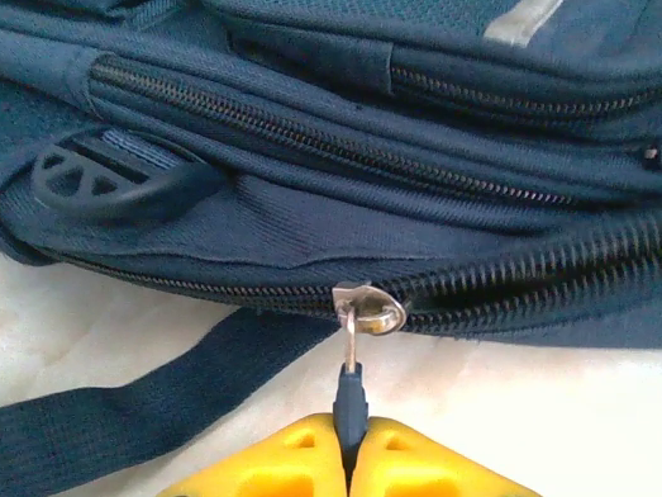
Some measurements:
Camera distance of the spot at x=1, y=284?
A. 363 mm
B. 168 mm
B
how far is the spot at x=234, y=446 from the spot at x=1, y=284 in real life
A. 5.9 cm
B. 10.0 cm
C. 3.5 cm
B
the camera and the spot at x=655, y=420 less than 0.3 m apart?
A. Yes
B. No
A
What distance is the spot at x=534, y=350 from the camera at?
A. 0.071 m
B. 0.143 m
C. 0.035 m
B
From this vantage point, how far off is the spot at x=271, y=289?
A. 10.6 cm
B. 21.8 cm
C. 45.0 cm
A
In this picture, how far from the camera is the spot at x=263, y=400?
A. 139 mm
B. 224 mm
A
